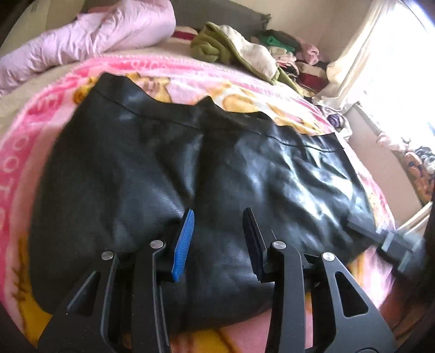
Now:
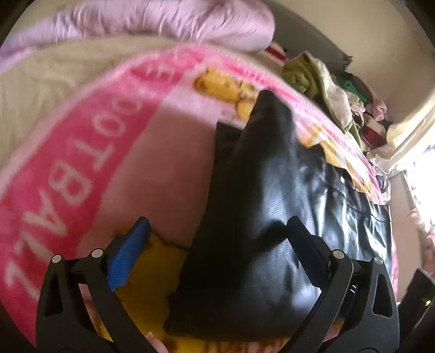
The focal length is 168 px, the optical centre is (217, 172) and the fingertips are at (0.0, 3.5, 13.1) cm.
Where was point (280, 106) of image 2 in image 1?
[103, 82]
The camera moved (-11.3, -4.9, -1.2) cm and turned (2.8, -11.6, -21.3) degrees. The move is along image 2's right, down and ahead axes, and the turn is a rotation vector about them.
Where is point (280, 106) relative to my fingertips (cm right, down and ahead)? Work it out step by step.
In image 1: (103, 82)
Lens distortion: too large to triangulate
Estimated depth ≈ 16.6 cm
Right of the camera ≈ 7.0 cm
Down from the camera ≈ -7.3 cm
Offset = (right, down, depth) − fingertips = (7.0, -7.3, 16.6) − (0.0, 3.5, 13.1) = (7.0, -10.8, 3.5) cm
Between the fingers? no
